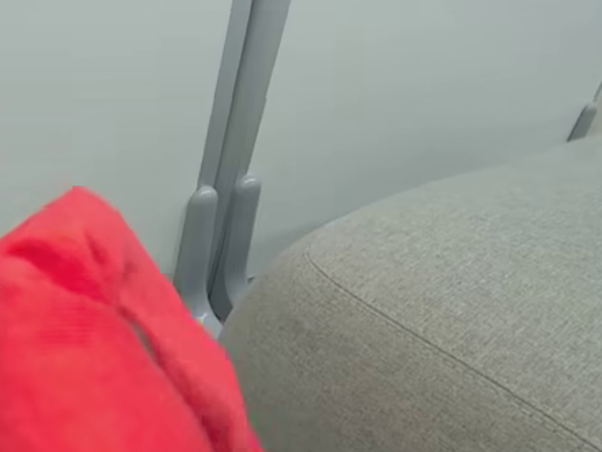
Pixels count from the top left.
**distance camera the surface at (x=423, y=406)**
approx. 41.1 cm

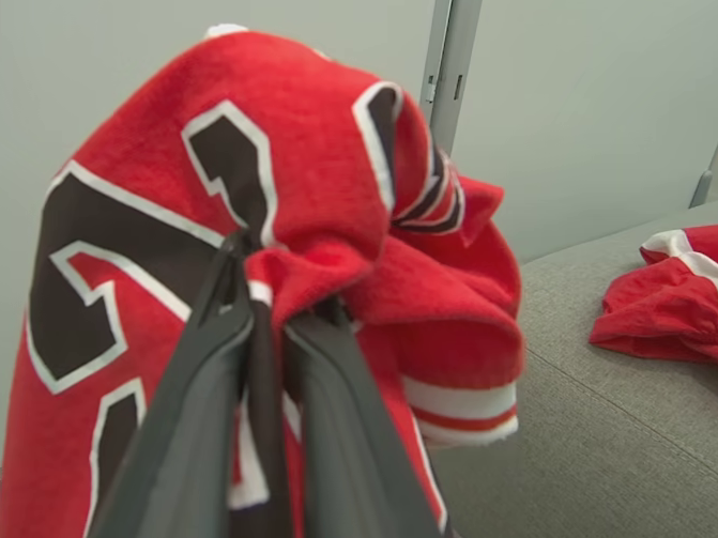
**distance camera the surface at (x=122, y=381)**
approx. 9.9 cm

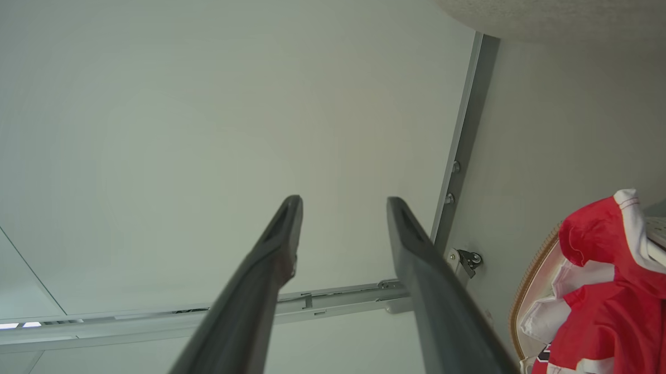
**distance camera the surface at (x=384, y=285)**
approx. 92.5 cm

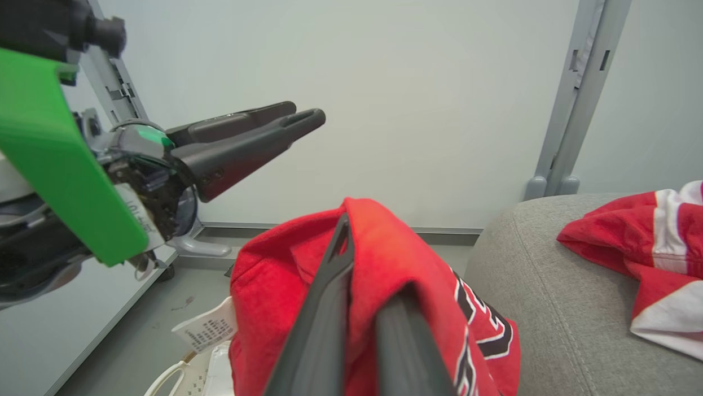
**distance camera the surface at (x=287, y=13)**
approx. 52.1 cm

